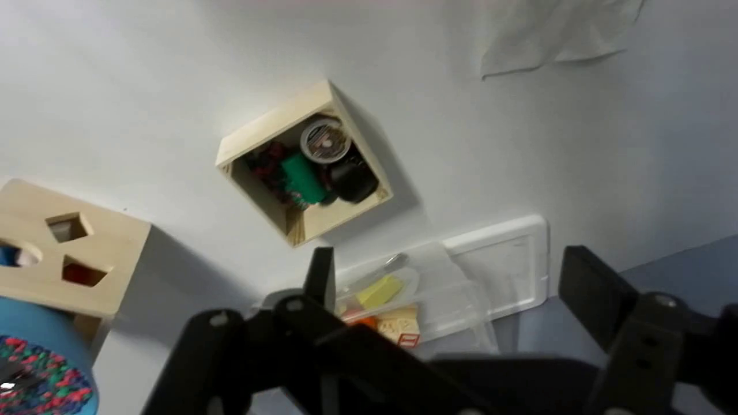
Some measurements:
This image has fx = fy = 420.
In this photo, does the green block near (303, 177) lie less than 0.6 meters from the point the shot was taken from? yes
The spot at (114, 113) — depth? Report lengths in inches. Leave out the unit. 17
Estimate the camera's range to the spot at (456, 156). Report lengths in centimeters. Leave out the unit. 52
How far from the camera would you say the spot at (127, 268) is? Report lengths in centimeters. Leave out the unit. 44
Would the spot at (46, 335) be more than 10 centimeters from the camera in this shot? yes
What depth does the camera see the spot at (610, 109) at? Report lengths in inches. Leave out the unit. 20
